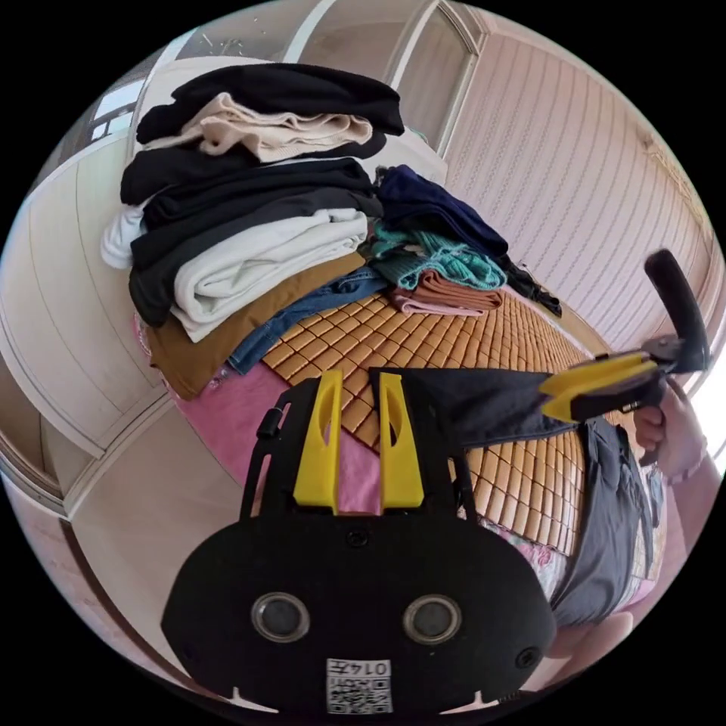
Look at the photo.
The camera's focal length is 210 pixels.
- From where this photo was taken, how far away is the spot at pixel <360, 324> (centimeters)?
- 39.8 centimeters
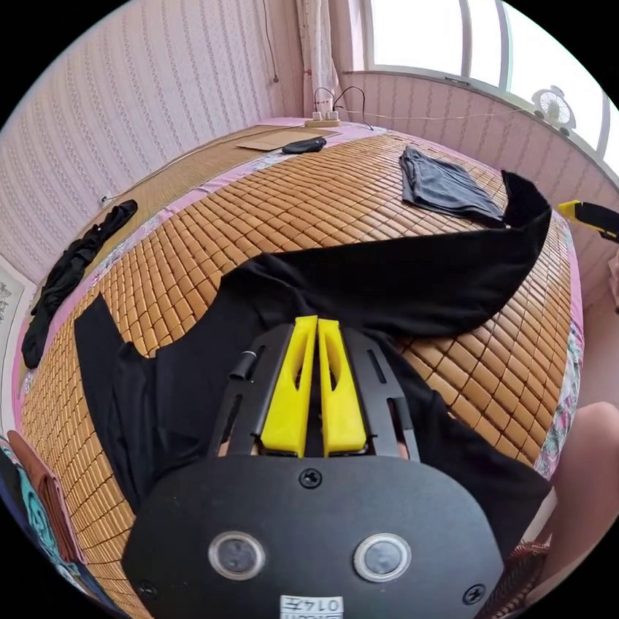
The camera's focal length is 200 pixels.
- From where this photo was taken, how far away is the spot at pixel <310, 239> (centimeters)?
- 38.0 centimeters
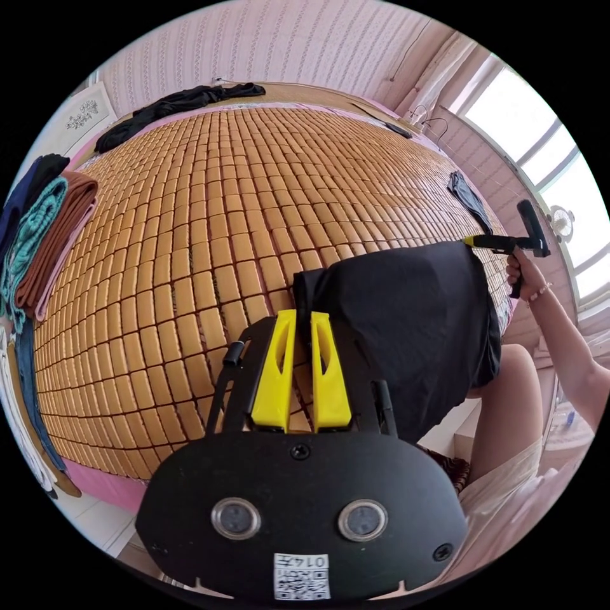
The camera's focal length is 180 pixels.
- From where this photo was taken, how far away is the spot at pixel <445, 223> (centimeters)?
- 37.8 centimeters
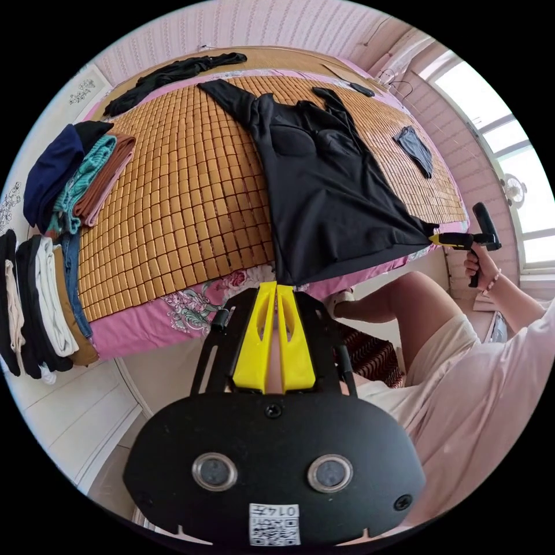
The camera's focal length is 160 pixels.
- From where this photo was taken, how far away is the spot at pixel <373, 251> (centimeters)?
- 38.9 centimeters
